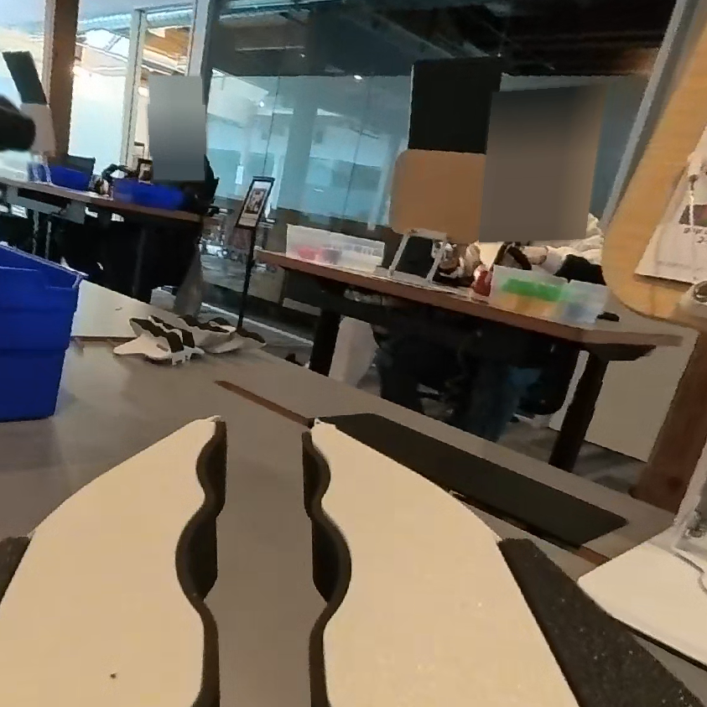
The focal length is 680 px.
The camera sees the surface at (452, 38) at a depth of 15.8 feet.
The distance from the camera to the surface at (568, 22) is 14.2 feet.
The direct distance between the surface at (568, 22) and the surface at (452, 38) works out to 2.5 feet.
